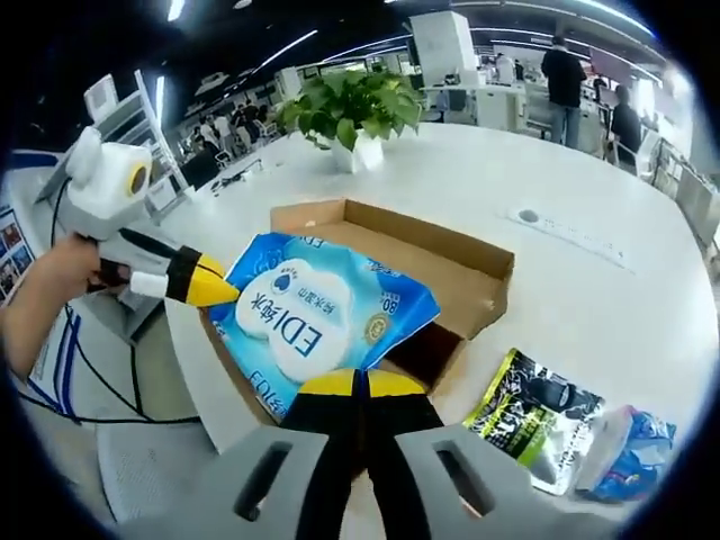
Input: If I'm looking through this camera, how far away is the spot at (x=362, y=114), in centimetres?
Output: 47.9 centimetres.
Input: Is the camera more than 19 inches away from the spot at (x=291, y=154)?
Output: Yes.
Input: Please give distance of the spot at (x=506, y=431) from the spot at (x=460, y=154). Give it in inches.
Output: 26.1 inches.
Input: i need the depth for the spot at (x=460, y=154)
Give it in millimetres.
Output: 588 millimetres.
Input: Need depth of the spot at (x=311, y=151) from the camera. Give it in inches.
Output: 37.3 inches.
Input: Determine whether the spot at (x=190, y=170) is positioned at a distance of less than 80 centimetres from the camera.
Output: No.
